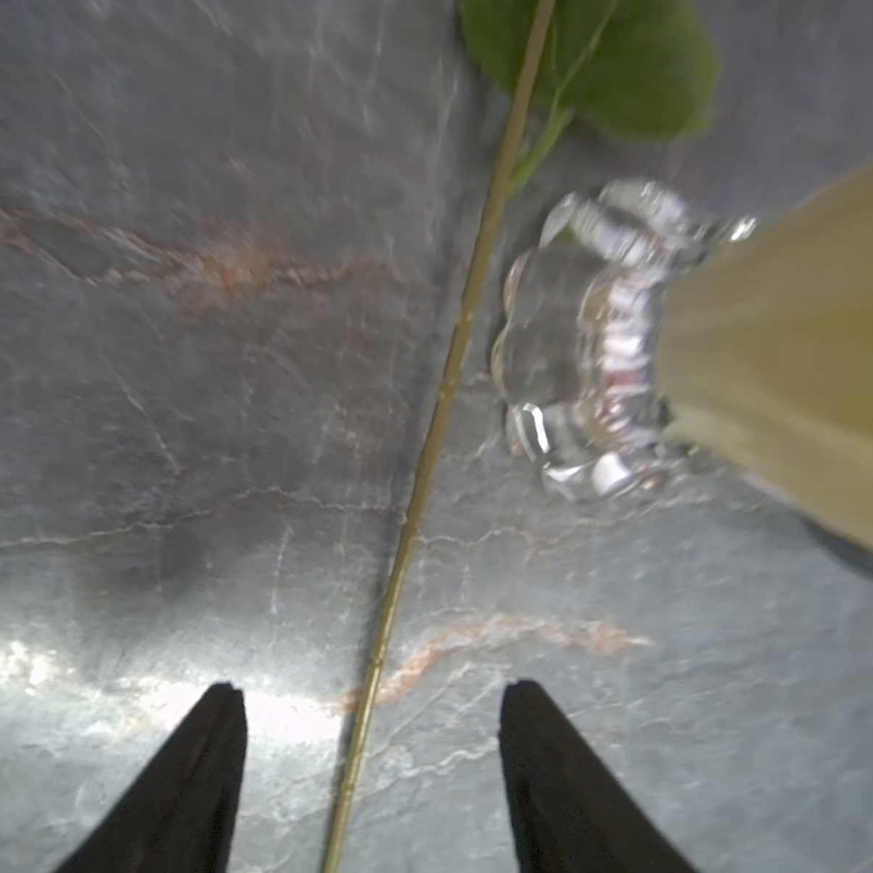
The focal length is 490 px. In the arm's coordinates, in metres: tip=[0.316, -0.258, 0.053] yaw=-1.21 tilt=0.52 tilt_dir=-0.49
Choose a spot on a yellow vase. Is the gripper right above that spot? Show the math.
Yellow vase: at (856, 350)
Going straight down, the gripper lands at: (308, 615)
Error right in the image ≈ 0.063 m
Error up in the image ≈ 0.064 m
Image right, in the arm's axes = (cos(yaw), sin(yaw)) = (cos(-1.21), sin(-1.21)) = (0.353, -0.936)
Image up, in the arm's axes = (-sin(yaw), cos(yaw)) = (0.936, 0.353)
Move = error right * image right + error up * image up = 0.063 * (0.353, -0.936) + 0.064 * (0.936, 0.353) = (0.082, -0.036) m
New position = tip + move = (0.316, -0.258) + (0.082, -0.036) = (0.398, -0.294) m
Distance to move = sqrt(0.082^2 + (-0.036)^2) = 0.090 m
Lined up (within 0.02 m)? 0.090 >= 0.02, so no
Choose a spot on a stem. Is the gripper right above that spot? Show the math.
Stem: at (560, 116)
Going straight down, the gripper lands at: (308, 615)
Error right in the image ≈ 0.062 m
Error up in the image ≈ 0.119 m
Image right, in the arm's axes = (cos(yaw), sin(yaw)) = (cos(-1.21), sin(-1.21)) = (0.353, -0.936)
Image up, in the arm's axes = (-sin(yaw), cos(yaw)) = (0.936, 0.353)
Move = error right * image right + error up * image up = 0.062 * (0.353, -0.936) + 0.119 * (0.936, 0.353) = (0.133, -0.016) m
New position = tip + move = (0.316, -0.258) + (0.133, -0.016) = (0.449, -0.274) m
Distance to move = sqrt(0.133^2 + (-0.016)^2) = 0.134 m
Lined up (within 0.02 m)? 0.134 >= 0.02, so no
